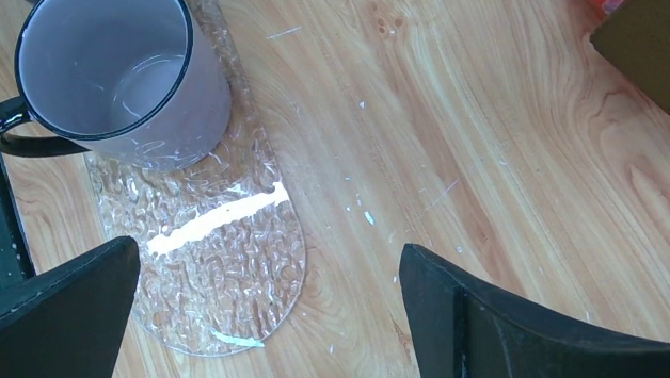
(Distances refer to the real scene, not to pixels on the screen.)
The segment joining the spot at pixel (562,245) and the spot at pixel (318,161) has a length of 14.6 centimeters.
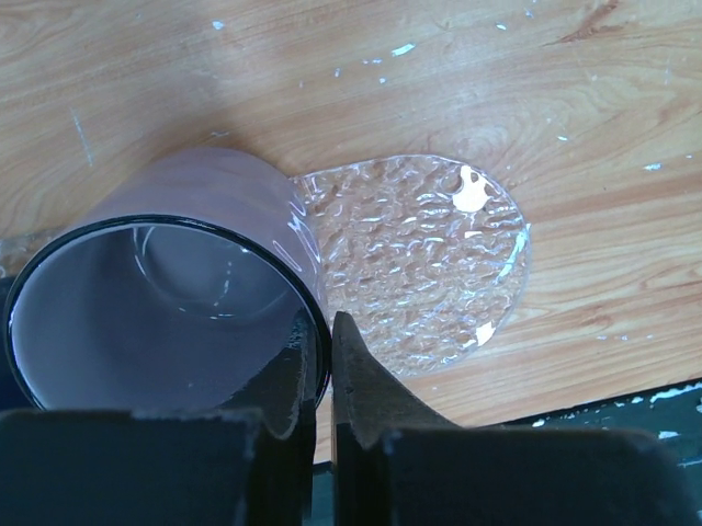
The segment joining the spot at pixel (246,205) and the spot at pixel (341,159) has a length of 7.6 centimeters.
